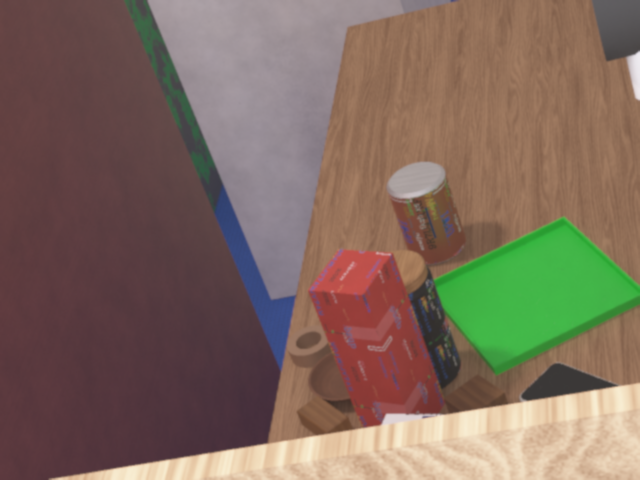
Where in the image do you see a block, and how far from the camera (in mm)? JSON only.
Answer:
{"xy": [323, 418], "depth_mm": 1657}

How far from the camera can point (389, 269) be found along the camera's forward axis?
1.536 m

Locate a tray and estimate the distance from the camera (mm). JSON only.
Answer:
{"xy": [534, 294], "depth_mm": 1753}

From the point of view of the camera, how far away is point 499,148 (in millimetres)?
2041

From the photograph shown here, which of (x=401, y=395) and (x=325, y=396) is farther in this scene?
(x=325, y=396)

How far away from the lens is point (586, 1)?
230.7 cm

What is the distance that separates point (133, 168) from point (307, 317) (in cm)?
65.9

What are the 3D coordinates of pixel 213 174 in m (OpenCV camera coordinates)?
(-0.268, -0.165, 3.806)

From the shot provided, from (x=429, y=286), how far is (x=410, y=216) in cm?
23.1

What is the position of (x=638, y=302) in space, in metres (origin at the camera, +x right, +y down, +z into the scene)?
(0.355, 0.070, 1.684)

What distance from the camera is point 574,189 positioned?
190.7 centimetres

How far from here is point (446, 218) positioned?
6.020 ft

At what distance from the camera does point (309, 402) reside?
1.687 m

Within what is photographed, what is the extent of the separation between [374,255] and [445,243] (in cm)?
31.8

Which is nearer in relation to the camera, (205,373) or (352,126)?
(352,126)

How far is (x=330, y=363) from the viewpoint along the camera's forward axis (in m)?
1.753

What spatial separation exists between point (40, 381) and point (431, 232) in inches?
21.64

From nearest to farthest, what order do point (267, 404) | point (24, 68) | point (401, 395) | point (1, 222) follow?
point (401, 395), point (1, 222), point (24, 68), point (267, 404)

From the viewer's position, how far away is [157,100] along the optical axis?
2585 millimetres
